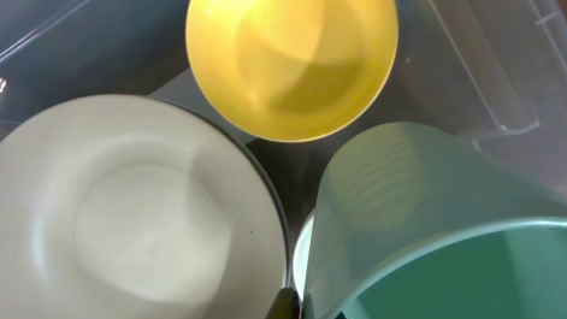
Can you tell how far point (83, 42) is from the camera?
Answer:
0.248 metres
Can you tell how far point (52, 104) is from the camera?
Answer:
0.302 metres
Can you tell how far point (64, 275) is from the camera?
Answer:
0.292 metres
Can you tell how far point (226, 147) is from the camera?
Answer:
0.241 metres
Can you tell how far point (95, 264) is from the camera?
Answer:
0.297 metres
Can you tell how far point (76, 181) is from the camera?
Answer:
0.284 metres
